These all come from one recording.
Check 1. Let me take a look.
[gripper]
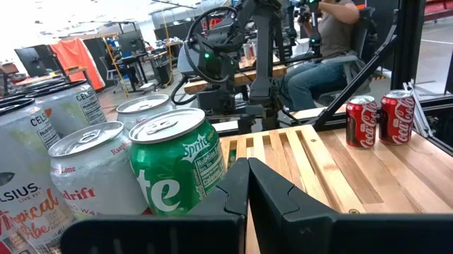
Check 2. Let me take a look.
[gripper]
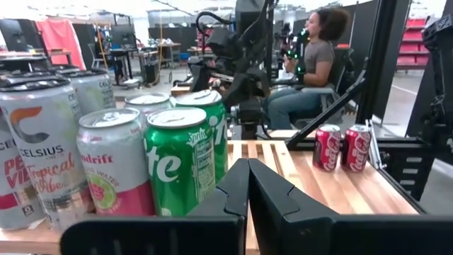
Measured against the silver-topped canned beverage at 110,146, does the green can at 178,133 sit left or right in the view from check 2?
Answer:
Right.
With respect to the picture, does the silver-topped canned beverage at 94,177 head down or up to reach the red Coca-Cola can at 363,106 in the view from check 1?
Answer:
Up.
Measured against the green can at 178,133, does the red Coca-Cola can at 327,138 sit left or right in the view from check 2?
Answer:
Right.
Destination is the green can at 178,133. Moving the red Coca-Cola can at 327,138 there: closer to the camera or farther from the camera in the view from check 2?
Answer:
Closer.
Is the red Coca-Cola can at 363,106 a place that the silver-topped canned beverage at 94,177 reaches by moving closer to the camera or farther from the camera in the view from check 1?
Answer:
Farther.
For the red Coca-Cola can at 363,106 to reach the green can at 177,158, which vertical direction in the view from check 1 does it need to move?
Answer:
Down.
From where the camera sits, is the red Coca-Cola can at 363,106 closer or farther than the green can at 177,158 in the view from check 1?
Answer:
Farther.
